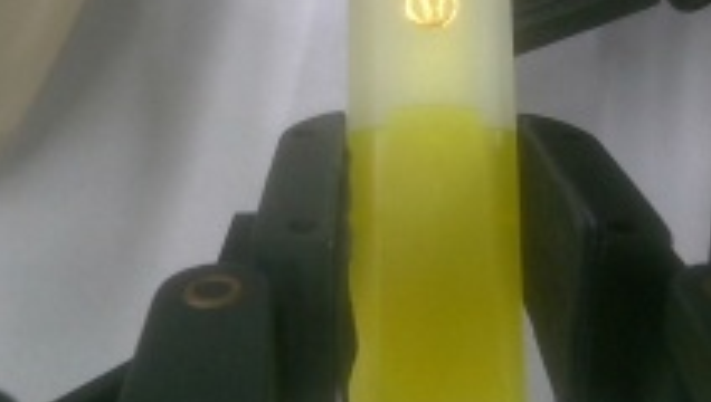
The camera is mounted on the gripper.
[request] depth check: the point at (615,82) beyond the point at (394,289)? Reply YES or NO.
[reply] YES
[request] How far apart, point to point, are the point at (605,383) and the point at (323,209)? Answer in cm. Digits only.
[reply] 3.4
[request] What is the depth value of the point at (605,383)? Answer in cm. Digits only.
[reply] 7.6
[request] I want to know how far the point at (380,386) is from the camera. Answer in cm. Digits only.
[reply] 8.4
[request] What depth would a depth sensor at the camera report for the point at (98,82)? Answer in cm. Digits only.
[reply] 15.5
[request] So how far away from us is the point at (323,209) in this picture? Answer in cm. Digits only.
[reply] 7.8
[request] distance camera the point at (212,222)
Answer in cm. Digits only.
[reply] 15.3
[request] how far away is the point at (394,289) from the point at (615,82)
Answer in cm. Digits only.
[reply] 11.6
